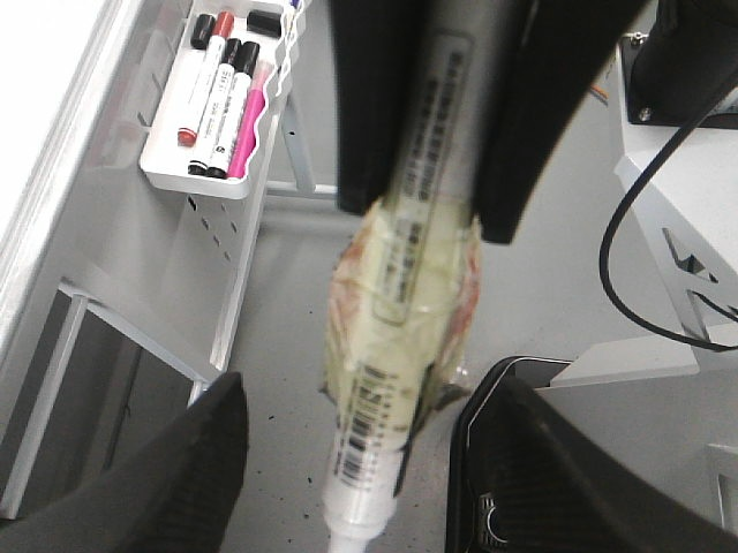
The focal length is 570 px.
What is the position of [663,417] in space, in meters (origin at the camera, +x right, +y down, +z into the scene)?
(0.279, 0.156, 0.545)

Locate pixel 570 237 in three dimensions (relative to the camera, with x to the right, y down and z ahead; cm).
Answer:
(40.1, -3.2, 114.2)

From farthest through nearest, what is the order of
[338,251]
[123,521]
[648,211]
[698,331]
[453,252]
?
[338,251]
[698,331]
[648,211]
[453,252]
[123,521]

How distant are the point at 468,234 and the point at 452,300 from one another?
0.01 meters

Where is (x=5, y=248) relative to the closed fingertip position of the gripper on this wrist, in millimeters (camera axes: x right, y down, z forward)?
(-166, -36, 146)

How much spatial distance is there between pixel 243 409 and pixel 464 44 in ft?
0.24

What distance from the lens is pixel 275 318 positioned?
1.10 metres

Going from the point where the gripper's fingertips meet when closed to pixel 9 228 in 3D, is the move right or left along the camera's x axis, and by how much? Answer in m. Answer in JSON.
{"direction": "left", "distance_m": 0.166}

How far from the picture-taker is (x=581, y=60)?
0.227 ft

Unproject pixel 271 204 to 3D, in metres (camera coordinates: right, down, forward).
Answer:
(-0.208, -0.104, 1.202)

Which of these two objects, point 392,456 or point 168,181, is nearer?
point 392,456

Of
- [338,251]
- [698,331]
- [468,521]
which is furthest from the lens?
[338,251]

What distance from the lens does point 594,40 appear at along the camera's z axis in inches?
2.67

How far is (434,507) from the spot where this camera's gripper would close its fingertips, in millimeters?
919

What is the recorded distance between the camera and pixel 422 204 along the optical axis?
3.25 inches

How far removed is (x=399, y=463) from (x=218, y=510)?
0.102ft

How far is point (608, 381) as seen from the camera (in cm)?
63.9

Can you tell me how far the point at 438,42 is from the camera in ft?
0.25

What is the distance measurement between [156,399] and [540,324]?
2.354 feet

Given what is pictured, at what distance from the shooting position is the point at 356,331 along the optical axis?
3.66 inches

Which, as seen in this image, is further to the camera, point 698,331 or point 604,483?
point 698,331

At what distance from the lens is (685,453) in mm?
510

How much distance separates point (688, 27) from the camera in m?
0.35

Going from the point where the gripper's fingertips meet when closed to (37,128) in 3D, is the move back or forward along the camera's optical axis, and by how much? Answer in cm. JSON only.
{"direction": "forward", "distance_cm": 16.6}

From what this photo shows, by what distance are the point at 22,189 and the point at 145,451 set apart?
0.24 metres

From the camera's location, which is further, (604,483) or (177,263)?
(177,263)

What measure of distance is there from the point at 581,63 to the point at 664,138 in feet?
1.21
